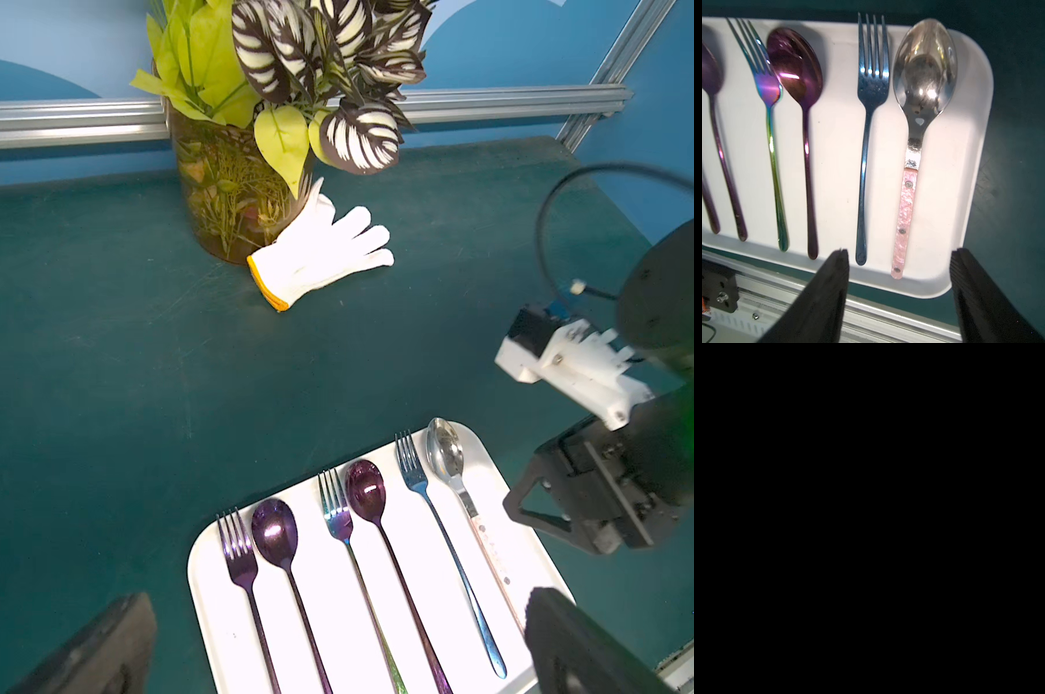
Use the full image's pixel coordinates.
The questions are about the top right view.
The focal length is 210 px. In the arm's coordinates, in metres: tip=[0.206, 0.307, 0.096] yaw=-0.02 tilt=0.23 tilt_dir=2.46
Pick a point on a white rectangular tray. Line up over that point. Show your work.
White rectangular tray: pixel (969, 194)
Spot straight below the gripper: (920, 182)
Error right in the picture ≈ 0.039 m
Error up in the picture ≈ -0.004 m
Picture right, in the arm's axes = (cos(yaw), sin(yaw)) = (cos(-0.02), sin(-0.02)) = (1.000, -0.020)
Picture up, in the arm's axes = (-sin(yaw), cos(yaw)) = (0.020, 1.000)
Move = error right × picture right + error up × picture up = 0.039 × (1.000, -0.020) + (-0.004) × (0.020, 1.000) = (0.039, -0.005) m
New position = tip + move = (0.206, 0.307) + (0.039, -0.005) = (0.245, 0.302) m
Distance to move = √(0.039² + (-0.005)²) = 0.039 m
Lined up already (within 0.02 m)? 0.039 ≥ 0.02, so no
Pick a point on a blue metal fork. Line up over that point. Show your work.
Blue metal fork: pixel (871, 75)
Spot straight below the gripper: (920, 182)
Error right in the picture ≈ -0.038 m
Error up in the picture ≈ 0.079 m
Picture right, in the arm's axes = (cos(yaw), sin(yaw)) = (cos(-0.02), sin(-0.02)) = (1.000, -0.020)
Picture up, in the arm's axes = (-sin(yaw), cos(yaw)) = (0.020, 1.000)
Move = error right × picture right + error up × picture up = -0.038 × (1.000, -0.020) + 0.079 × (0.020, 1.000) = (-0.036, 0.080) m
New position = tip + move = (0.206, 0.307) + (-0.036, 0.080) = (0.170, 0.387) m
Distance to move = √((-0.036)² + 0.080²) = 0.088 m
Lined up already (within 0.02 m)? 0.088 ≥ 0.02, so no
